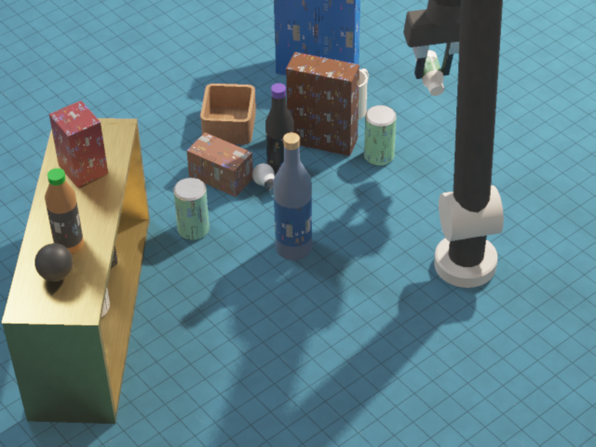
Input: How wide does the can near column 379, row 135 measure? Measure in m.
Output: 0.06 metres
Input: Estimate the ball near column 53, row 262's real width, not how big it looks in the image. Measure in m.
Output: 0.06 metres wide.
Input: The can near column 379, row 135: how long? Measure in m.
Output: Somewhere around 0.13 metres.
Input: What's the straight distance from the bottle near column 433, row 74 over to the can near column 379, row 135? Measure in m.
Output: It comes to 0.20 metres.
Input: Which is closer to where the photo was taken from, the ball near column 53, row 262 or the bottle near column 433, row 74?
Output: That would be the ball.
Input: Find the distance between the can near column 379, row 135 and the camera. Measure in m.
Output: Close to 2.97 metres.
